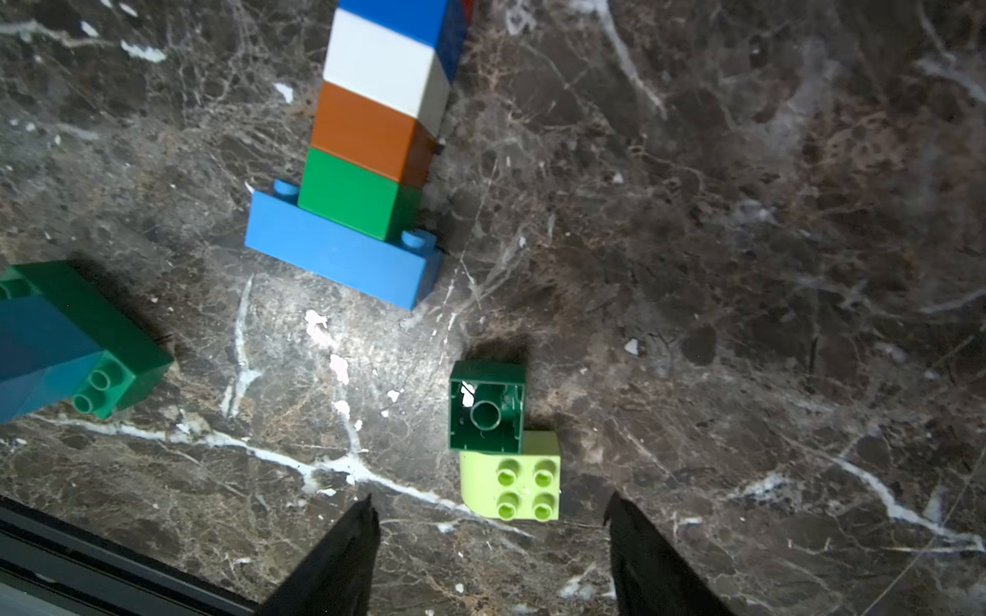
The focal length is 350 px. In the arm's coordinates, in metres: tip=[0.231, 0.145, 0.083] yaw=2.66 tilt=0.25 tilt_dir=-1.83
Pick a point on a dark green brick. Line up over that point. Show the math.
Dark green brick: pixel (486, 409)
Spot straight below the gripper: (497, 414)
Gap right in the picture ≈ -0.004 m
Gap up in the picture ≈ 0.000 m
Picture right, in the arm's axes = (cos(yaw), sin(yaw)) = (cos(2.66), sin(2.66)) = (-0.886, 0.463)
Picture up, in the arm's axes = (-sin(yaw), cos(yaw)) = (-0.463, -0.886)
Move = gap right × picture right + gap up × picture up = -0.004 × (-0.886, 0.463) + 0.000 × (-0.463, -0.886) = (0.004, -0.002) m
New position = tip + move = (0.231, 0.145) + (0.004, -0.002) = (0.235, 0.143) m
Length of the move = √(0.004² + (-0.002)²) = 0.004 m
Already lined up (within 0.02 m)? 0.004 < 0.02, so yes
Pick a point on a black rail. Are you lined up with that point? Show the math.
Black rail: pixel (80, 537)
Spot straight below the gripper: (497, 414)
Gap right in the picture ≈ -0.247 m
Gap up in the picture ≈ -0.094 m
Picture right, in the arm's axes = (cos(yaw), sin(yaw)) = (cos(2.66), sin(2.66)) = (-0.886, 0.463)
Picture up, in the arm's axes = (-sin(yaw), cos(yaw)) = (-0.463, -0.886)
Move = gap right × picture right + gap up × picture up = -0.247 × (-0.886, 0.463) + (-0.094) × (-0.463, -0.886) = (0.262, -0.031) m
New position = tip + move = (0.231, 0.145) + (0.262, -0.031) = (0.493, 0.114) m
Length of the move = √(0.262² + (-0.031)²) = 0.264 m
Lined up (within 0.02 m)? 0.264 ≥ 0.02, so no
